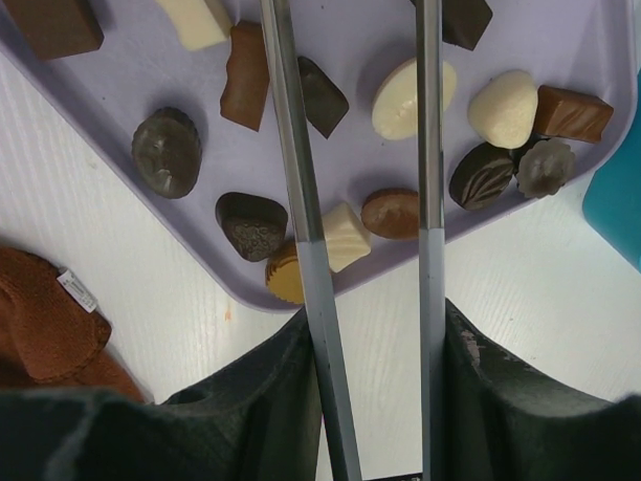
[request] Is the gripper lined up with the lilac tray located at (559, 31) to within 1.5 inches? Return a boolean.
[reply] false
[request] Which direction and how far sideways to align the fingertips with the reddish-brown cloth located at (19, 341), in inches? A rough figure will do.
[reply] That's 7 inches to the left.
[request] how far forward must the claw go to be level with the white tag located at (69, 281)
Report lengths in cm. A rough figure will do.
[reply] That'd be 4 centimeters.
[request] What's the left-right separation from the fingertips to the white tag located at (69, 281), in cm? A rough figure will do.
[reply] Looks like 15 centimeters to the left.
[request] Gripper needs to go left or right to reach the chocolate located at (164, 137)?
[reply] The answer is left.
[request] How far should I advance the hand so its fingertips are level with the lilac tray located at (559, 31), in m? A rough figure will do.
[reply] Around 0.11 meters to go.
